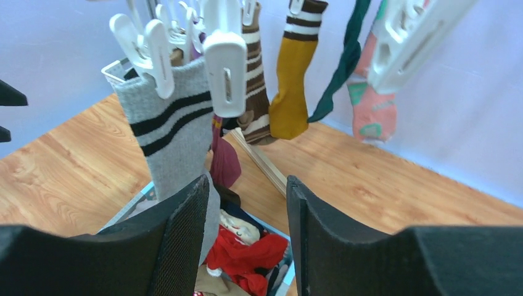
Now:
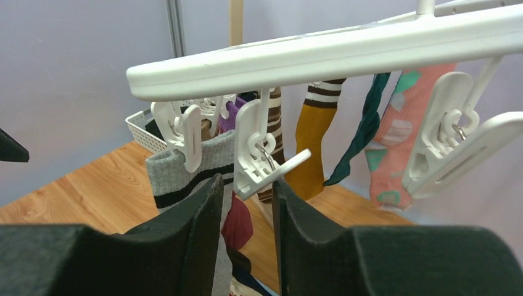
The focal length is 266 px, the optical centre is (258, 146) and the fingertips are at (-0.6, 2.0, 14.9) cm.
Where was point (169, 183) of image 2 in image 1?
[143, 110]
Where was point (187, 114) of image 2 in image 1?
[149, 29]
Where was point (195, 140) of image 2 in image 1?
[164, 62]
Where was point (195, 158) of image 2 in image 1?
[167, 83]
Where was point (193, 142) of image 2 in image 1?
[161, 63]
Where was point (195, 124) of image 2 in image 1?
[161, 43]
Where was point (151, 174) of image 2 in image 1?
[123, 102]
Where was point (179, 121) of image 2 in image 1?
[144, 41]
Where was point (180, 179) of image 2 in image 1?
[154, 105]
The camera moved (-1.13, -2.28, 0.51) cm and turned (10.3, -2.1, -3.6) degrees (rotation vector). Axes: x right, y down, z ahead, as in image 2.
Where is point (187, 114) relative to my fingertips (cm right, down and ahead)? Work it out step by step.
Same point in image 1: (149, 29)
Lens distortion: small
Corrected for the turn = (149, 29) rotated by (-10.3, 2.1, 3.6) degrees = (172, 78)
Disparity in y = 78 − 114 = -36 px
Pixels from centre = 78 − 146 = -68 px
Depth = (focal length × move down − pixels from centre × move ahead) ÷ disparity = (266 × (-2.28) − (-68) × 0.51) ÷ (-36) = (-606.48 − (-34.68)) ÷ (-36) = -571.8 ÷ (-36) = 15.9 cm
Right of the camera = (x − centre x) × depth ÷ focal length = (187 − 258) × 15.9 ÷ 266 = -4.2 cm
Down from the camera = (y − centre y) × depth ÷ focal length = (114 − 146) × 15.9 ÷ 266 = -1.9 cm
From the fingertips = (right, down, depth) − fingertips = (-4.2, -1.9, 15.9) − (-0.6, 2.0, 14.9) = (-3.6, -3.9, 1.0) cm
Between the fingers? no
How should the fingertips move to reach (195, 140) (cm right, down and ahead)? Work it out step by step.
Same point in image 1: (164, 62)
Lens distortion: small
Corrected for the turn = (164, 62) rotated by (-10.3, 2.1, 3.6) degrees = (182, 108)
Disparity in y = 108 − 140 = -32 px
Pixels from centre = 108 − 146 = -38 px
Depth = (focal length × move down − pixels from centre × move ahead) ÷ disparity = (266 × (-2.28) − (-38) × 0.51) ÷ (-32) = (-606.48 − (-19.38)) ÷ (-32) = -587.1 ÷ (-32) = 18.3 cm
Right of the camera = (x − centre x) × depth ÷ focal length = (195 − 258) × 18.3 ÷ 266 = -4.3 cm
Down from the camera = (y − centre y) × depth ÷ focal length = (140 − 146) × 18.3 ÷ 266 = -0.4 cm
From the fingertips = (right, down, depth) − fingertips = (-4.3, -0.4, 18.3) − (-0.6, 2.0, 14.9) = (-3.7, -2.4, 3.4) cm
Between the fingers? no
